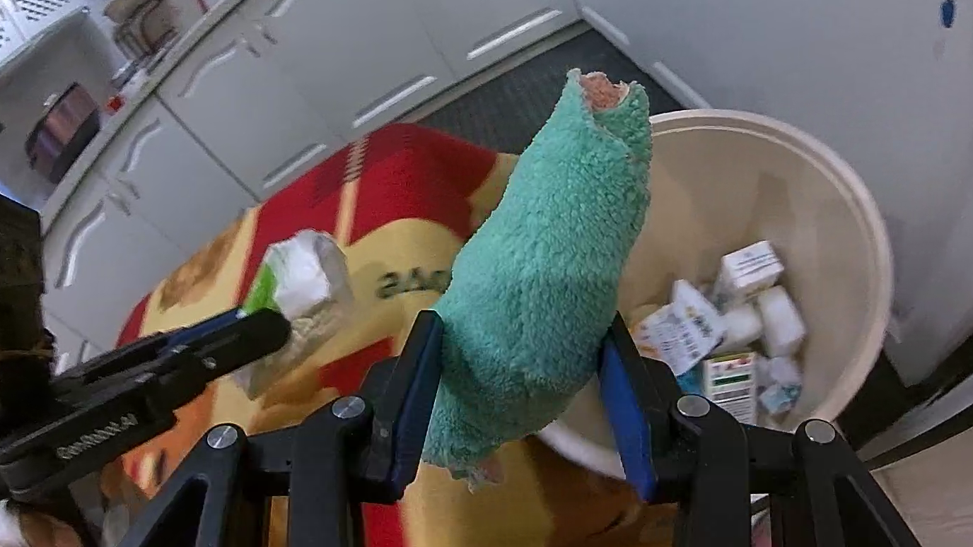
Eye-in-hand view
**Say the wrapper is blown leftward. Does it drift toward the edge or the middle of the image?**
the edge

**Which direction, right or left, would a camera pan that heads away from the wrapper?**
right

